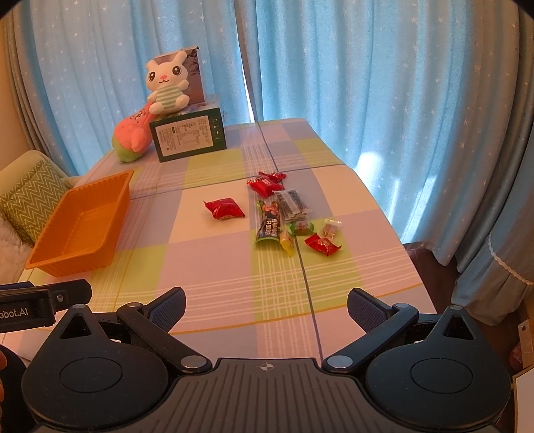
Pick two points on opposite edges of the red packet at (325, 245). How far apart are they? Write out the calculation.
Real span: about 4.7 cm
Endpoints: (308, 237), (335, 251)
Span in pixels = sqrt((335 - 308)^2 + (251 - 237)^2) = 30 px
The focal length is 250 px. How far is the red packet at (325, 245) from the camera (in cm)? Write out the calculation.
Distance from the camera = focal length * real span / span in pixels = 250 * 4.7 / 30 = 39.2 cm
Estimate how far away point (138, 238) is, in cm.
43.7
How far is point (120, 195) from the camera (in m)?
0.44
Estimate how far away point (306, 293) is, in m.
0.33
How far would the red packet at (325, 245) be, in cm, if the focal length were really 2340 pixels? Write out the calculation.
Distance from the camera = focal length * real span / span in pixels = 2340 * 4.7 / 30 = 366.6 cm
